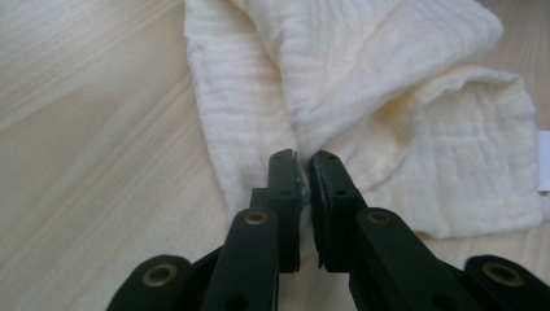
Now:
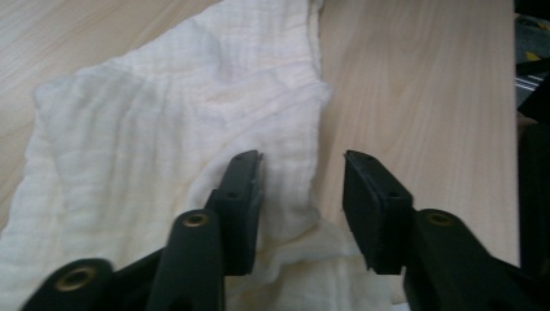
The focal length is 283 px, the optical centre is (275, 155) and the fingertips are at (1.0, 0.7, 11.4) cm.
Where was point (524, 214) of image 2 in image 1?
out of view
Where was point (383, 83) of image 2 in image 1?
[541, 47]
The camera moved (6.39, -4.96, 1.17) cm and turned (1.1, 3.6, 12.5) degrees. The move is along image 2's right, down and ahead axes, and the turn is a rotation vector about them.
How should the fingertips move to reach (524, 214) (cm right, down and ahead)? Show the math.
Same point in image 1: out of view, so can't triangulate
Depth ~ 19.7 cm
Right of the camera ~ 17.6 cm
Down from the camera ~ 4.1 cm
Offset = (right, down, depth) - fingertips = (17.6, 4.1, 19.7) - (1.0, 0.7, 11.4) = (16.6, 3.4, 8.3) cm
Between the fingers? no
